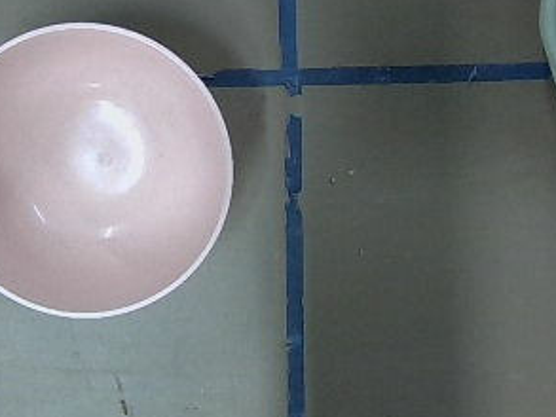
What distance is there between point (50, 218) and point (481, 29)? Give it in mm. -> About 268 mm.
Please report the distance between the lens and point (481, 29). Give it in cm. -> About 50.3 cm.
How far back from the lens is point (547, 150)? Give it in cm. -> About 51.6 cm.
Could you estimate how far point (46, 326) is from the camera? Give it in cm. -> About 51.8 cm.
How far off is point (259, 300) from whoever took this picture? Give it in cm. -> About 52.1 cm.
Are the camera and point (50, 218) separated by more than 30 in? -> No.
